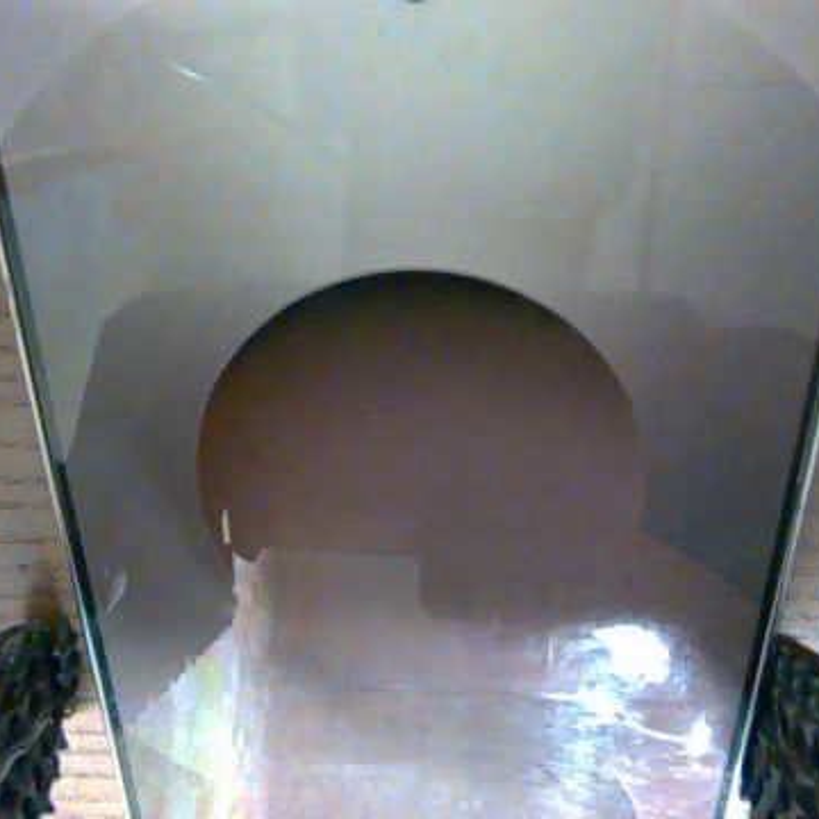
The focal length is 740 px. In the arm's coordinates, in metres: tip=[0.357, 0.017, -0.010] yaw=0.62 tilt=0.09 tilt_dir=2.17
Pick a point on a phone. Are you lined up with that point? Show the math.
Phone: pixel (431, 240)
Going straight down, the gripper lands at: (412, 672)
Error right in the image ≈ 0.002 m
Error up in the image ≈ 0.056 m
Image right, in the arm's axes = (cos(yaw), sin(yaw)) = (cos(0.62), sin(0.62)) = (0.814, 0.581)
Image up, in the arm's axes = (-sin(yaw), cos(yaw)) = (-0.581, 0.814)
Move = error right × image right + error up × image up = 0.002 × (0.814, 0.581) + 0.056 × (-0.581, 0.814) = (-0.031, 0.047) m
Target = tip + move = (0.357, 0.017) + (-0.031, 0.047) = (0.326, 0.064) m
Length of the move = √((-0.031)² + 0.047²) = 0.056 m
Lined up (within 0.02 m)? 0.056 ≥ 0.02, so no
